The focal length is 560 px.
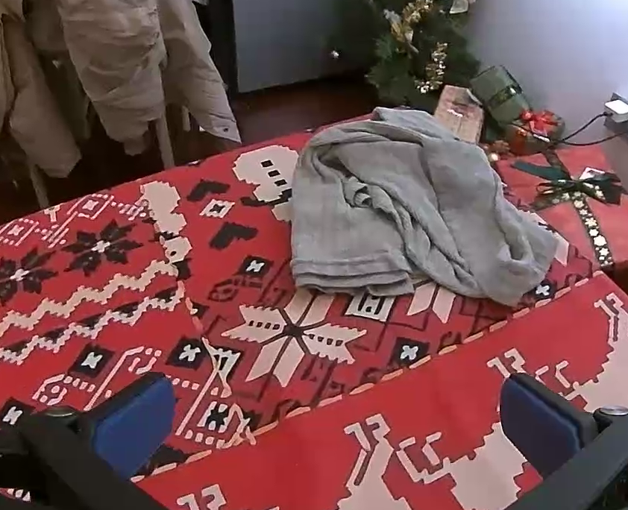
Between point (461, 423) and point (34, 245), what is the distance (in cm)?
38.9

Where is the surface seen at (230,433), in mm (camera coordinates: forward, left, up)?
(333, 52, -111)

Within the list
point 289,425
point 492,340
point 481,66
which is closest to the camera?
point 289,425

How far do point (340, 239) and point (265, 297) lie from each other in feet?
0.23

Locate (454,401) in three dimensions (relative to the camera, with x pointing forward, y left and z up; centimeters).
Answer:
(34.5, -9.0, -9.5)

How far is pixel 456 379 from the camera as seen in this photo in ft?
1.17

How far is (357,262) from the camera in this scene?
0.41m

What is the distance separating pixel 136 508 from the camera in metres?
0.07

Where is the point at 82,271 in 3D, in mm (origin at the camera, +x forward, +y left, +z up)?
(439, 194, -14)

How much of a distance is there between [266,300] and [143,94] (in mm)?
737

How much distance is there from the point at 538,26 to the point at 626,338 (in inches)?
38.96

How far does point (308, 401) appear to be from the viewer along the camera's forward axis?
1.140ft

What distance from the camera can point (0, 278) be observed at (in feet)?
1.43

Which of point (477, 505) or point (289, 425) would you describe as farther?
point (289, 425)

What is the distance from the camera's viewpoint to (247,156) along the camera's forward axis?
548mm

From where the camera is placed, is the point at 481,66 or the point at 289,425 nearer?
the point at 289,425

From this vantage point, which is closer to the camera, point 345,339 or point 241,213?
point 345,339

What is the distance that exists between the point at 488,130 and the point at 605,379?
94.9cm

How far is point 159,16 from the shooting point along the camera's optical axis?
34.17 inches

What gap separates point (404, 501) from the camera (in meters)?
0.30

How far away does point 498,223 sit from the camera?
433 mm

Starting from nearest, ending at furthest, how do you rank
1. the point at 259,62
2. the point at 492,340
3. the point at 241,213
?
the point at 492,340 → the point at 241,213 → the point at 259,62

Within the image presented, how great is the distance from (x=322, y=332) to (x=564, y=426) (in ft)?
0.97
